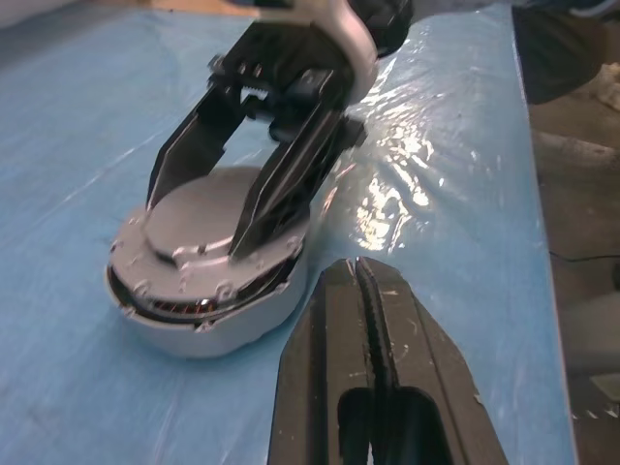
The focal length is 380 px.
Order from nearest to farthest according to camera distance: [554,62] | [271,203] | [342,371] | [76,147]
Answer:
[342,371]
[271,203]
[76,147]
[554,62]

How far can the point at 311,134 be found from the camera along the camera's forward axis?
0.16 meters

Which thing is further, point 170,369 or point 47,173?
point 47,173

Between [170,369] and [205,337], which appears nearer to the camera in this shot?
[205,337]

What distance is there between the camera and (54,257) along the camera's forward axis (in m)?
0.22

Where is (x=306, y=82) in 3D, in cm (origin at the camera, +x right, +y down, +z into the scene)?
(-0.2, -6.4, 16.0)

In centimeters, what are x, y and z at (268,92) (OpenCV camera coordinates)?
(-1.9, -6.4, 17.2)

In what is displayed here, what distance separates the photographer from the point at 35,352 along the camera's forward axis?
0.18m

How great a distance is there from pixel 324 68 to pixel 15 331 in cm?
19.7

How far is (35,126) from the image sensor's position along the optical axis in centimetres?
33.9

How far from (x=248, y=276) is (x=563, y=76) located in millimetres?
1072

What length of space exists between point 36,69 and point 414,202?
0.46 meters

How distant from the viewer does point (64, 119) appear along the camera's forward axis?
0.35 m

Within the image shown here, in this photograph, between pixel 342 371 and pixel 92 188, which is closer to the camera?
pixel 342 371

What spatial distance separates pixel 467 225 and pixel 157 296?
0.594ft

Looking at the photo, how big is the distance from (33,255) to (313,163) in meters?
0.19

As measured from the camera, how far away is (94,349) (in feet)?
0.59

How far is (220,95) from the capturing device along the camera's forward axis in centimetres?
18.9

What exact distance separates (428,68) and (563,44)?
69.1 centimetres

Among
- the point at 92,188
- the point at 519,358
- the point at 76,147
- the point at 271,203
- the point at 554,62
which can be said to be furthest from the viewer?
the point at 554,62

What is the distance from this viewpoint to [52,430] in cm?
15.4

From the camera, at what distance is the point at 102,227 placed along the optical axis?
24.1cm

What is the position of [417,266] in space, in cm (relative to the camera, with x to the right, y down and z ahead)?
(5.9, 1.8, 21.1)
